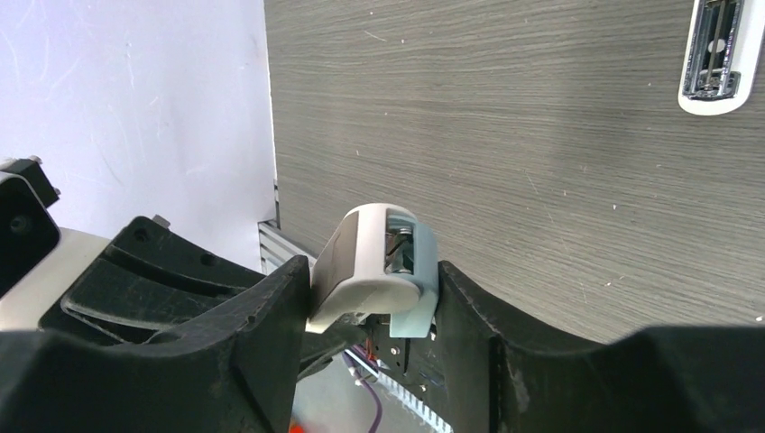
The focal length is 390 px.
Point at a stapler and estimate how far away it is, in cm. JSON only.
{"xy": [374, 257], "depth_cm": 12.5}
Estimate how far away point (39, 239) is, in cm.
17.1
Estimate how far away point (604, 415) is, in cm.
4.4
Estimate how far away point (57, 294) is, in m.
0.164
